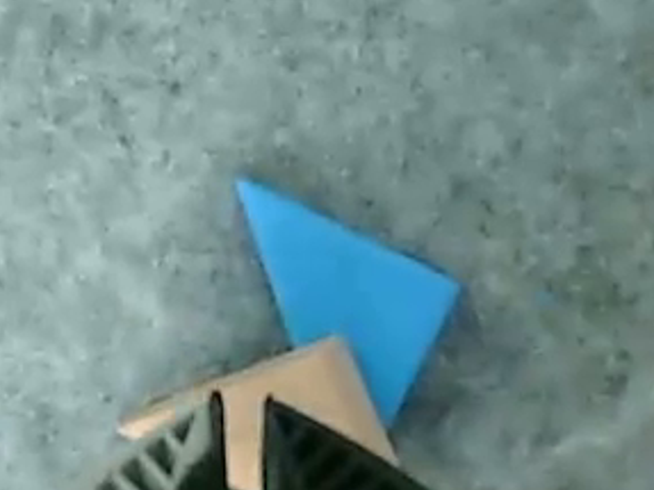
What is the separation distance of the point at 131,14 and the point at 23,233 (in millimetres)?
32

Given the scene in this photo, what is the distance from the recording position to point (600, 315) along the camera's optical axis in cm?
14.0

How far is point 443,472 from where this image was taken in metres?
0.141

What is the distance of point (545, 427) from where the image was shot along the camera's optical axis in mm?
140

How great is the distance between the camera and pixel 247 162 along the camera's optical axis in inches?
5.42

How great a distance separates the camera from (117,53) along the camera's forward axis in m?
0.137

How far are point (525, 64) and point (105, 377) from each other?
2.76 inches

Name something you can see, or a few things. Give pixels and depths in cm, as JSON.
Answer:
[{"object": "blue triangle", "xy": [352, 299], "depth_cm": 13.7}]

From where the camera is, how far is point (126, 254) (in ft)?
0.452

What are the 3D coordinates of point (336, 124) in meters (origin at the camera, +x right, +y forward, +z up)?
(0.001, 0.138, 0.016)

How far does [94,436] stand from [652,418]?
0.077 m

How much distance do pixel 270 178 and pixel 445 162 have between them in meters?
0.024

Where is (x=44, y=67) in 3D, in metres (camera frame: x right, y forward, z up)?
(-0.037, 0.137, 0.023)

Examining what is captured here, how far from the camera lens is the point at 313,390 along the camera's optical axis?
0.126m

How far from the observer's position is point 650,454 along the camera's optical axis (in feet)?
0.461
